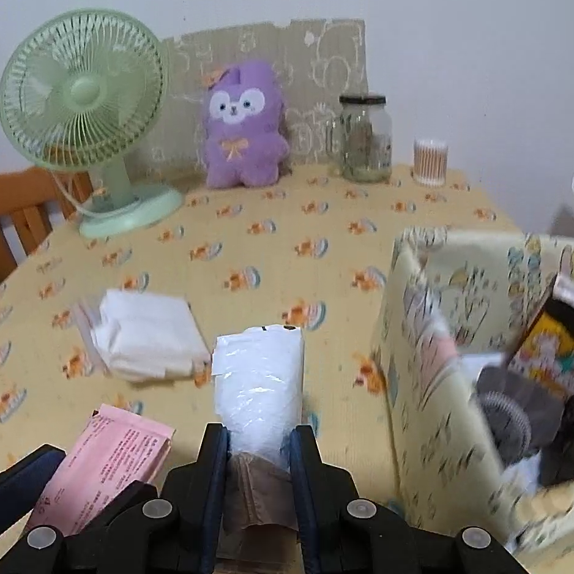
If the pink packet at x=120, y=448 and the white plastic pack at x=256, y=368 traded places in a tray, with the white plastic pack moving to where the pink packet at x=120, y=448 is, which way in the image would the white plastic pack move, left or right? left
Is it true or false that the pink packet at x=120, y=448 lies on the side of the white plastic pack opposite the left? false
